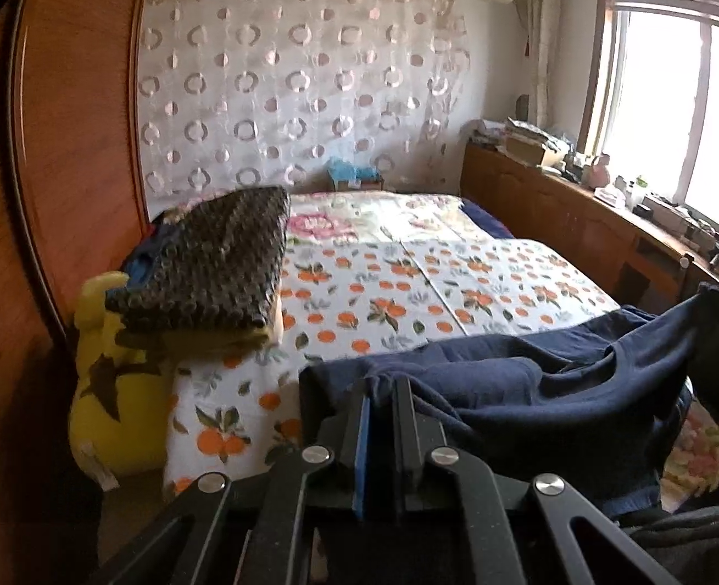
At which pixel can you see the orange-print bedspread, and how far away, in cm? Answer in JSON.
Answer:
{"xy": [419, 290], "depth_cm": 45.2}

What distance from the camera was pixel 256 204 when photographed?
1.483ft

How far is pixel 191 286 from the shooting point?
0.319 meters

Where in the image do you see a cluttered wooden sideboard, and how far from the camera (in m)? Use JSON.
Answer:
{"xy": [584, 208], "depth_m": 1.413}

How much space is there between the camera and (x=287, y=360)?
0.326 metres

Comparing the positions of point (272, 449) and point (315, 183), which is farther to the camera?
point (315, 183)

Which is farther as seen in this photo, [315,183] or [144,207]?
[315,183]

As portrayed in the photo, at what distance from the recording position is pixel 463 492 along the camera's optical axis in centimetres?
5.7

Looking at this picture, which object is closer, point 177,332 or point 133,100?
point 177,332

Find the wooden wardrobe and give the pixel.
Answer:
(78, 131)

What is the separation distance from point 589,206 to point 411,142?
48.64 inches

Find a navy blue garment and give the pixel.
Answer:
(529,395)

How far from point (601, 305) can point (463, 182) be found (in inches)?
82.89

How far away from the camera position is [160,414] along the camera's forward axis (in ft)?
1.151

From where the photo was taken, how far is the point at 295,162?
80.02 inches

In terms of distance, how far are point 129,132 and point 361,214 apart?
3.248 ft

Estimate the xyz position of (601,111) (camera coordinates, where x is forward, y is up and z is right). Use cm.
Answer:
(153.9, 119.8, 151.6)

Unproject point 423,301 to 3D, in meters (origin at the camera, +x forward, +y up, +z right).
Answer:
(0.430, -0.011, 0.081)

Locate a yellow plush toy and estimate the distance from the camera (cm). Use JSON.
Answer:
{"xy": [111, 378], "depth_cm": 35.7}

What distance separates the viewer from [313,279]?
0.455 metres

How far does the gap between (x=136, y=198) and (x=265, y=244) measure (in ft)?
3.315

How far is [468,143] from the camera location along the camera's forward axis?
2237 mm
